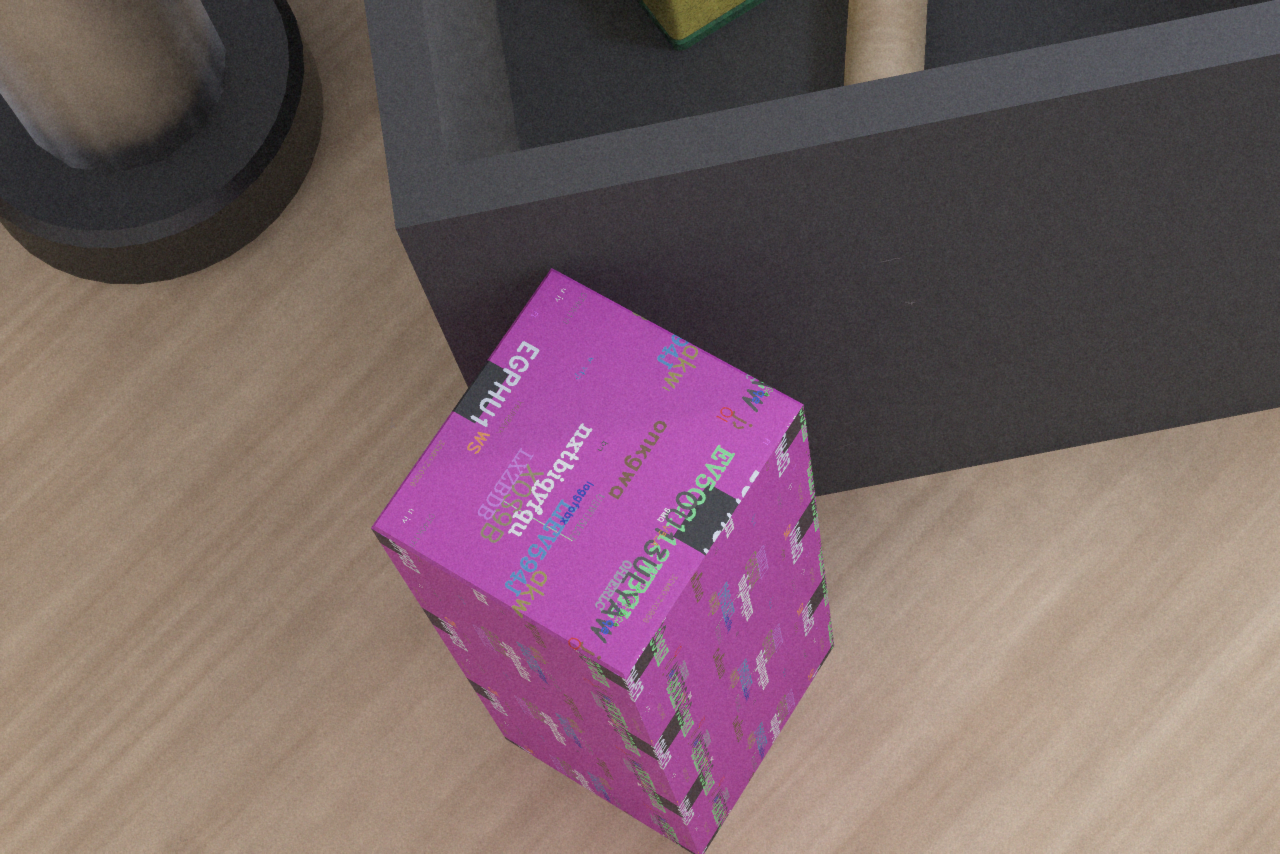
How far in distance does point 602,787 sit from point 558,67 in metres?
0.249

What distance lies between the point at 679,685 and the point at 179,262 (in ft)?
0.928

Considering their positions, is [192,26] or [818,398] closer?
[818,398]

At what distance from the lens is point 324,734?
0.729 metres

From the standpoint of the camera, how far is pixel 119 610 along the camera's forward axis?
752mm

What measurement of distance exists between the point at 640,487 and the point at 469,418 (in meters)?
0.043

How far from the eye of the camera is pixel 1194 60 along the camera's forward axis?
0.534 m

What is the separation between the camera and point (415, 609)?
741 mm

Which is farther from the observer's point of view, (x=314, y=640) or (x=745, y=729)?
(x=314, y=640)

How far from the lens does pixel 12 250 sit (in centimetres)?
80.4

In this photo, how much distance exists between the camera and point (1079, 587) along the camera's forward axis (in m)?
0.720

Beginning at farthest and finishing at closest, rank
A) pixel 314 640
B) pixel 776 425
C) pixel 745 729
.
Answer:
pixel 314 640 > pixel 745 729 > pixel 776 425

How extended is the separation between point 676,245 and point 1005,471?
203mm

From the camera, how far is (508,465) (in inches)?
21.60

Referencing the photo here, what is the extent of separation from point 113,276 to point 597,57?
17.4cm

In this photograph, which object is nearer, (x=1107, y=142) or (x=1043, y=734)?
(x=1107, y=142)

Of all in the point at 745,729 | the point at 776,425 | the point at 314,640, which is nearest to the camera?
the point at 776,425

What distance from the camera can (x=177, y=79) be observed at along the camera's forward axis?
0.745 meters

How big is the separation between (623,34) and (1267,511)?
26.1 centimetres

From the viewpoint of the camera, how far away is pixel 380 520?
54.7 centimetres

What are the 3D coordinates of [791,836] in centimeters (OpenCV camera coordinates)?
(4.4, 11.9, 70.2)

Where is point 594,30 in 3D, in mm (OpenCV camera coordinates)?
(-15, -132, 807)

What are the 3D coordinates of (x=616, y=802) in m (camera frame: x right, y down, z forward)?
(-0.007, 0.109, 0.702)
